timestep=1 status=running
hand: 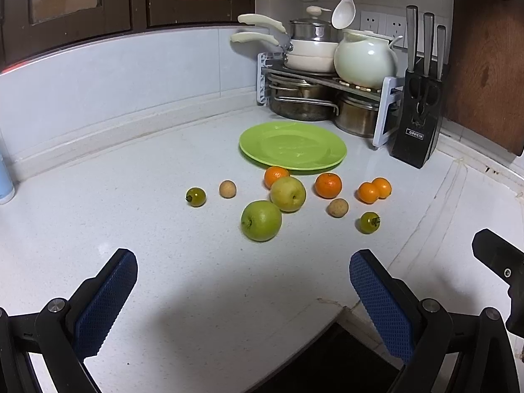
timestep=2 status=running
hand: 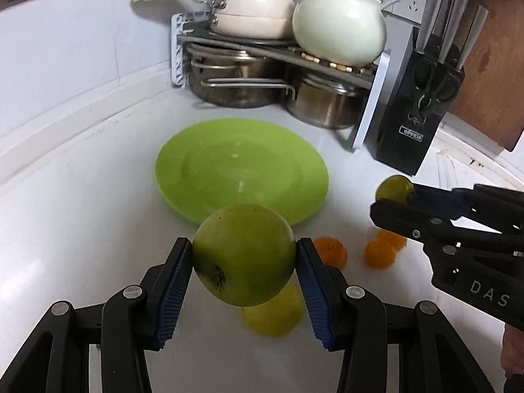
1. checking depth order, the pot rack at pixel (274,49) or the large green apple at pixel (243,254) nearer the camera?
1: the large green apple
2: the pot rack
1
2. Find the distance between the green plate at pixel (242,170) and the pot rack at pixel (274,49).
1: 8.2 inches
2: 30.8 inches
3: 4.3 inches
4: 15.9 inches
1
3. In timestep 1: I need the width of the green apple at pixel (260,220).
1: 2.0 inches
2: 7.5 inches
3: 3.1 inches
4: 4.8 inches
1
